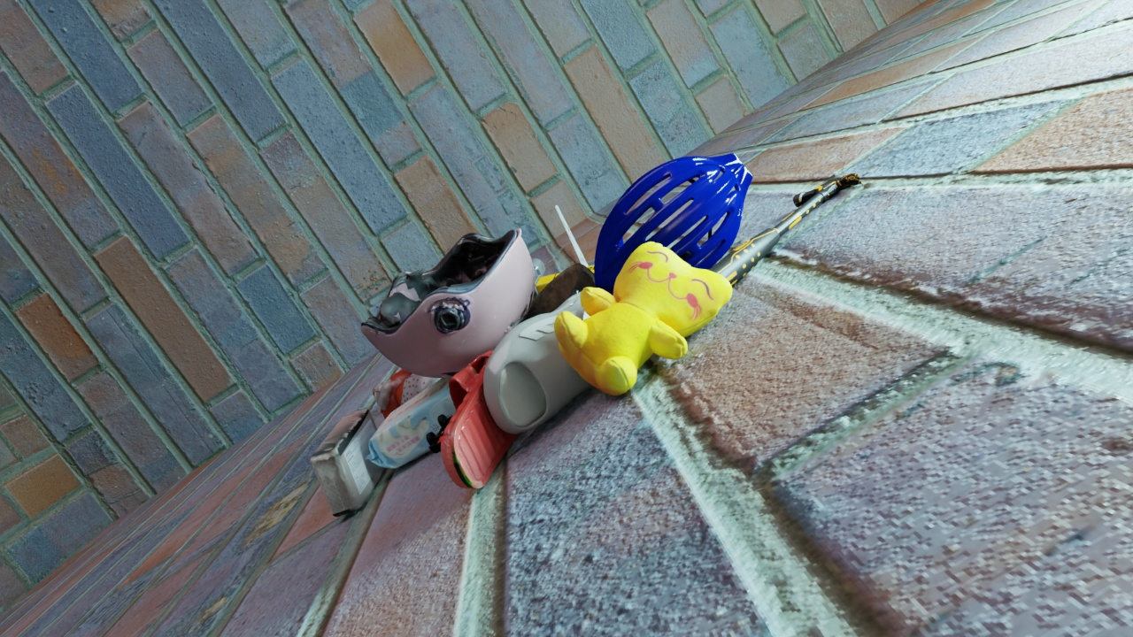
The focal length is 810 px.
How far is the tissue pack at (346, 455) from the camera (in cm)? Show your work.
Edges: (336, 425), (367, 501)
True span across the line of sight ≈ 11.4 cm
Span in pixels = sqrt((367 - 336)^2 + (501 - 425)^2) = 82 px
Depth = focal length * true span / span in pixels = 810 * 11.4 / 82 = 112.6 cm
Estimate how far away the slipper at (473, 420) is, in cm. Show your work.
Edges: (453, 375), (486, 482)
True span across the line of sight ≈ 12.8 cm
Span in pixels = sqrt((486 - 453)^2 + (482 - 375)^2) = 112 px
Depth = focal length * true span / span in pixels = 810 * 12.8 / 112 = 92.6 cm
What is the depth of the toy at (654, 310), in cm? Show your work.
Edges: (582, 378), (719, 273)
True span across the line of sight ≈ 18.8 cm
Span in pixels = sqrt((719 - 582)^2 + (378 - 273)^2) = 173 px
Depth = focal length * true span / span in pixels = 810 * 18.8 / 173 = 88.0 cm
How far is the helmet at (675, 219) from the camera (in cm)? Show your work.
Edges: (595, 284), (751, 175)
True span across the line of sight ≈ 25.8 cm
Span in pixels = sqrt((751 - 595)^2 + (284 - 175)^2) = 190 px
Depth = focal length * true span / span in pixels = 810 * 25.8 / 190 = 110.0 cm
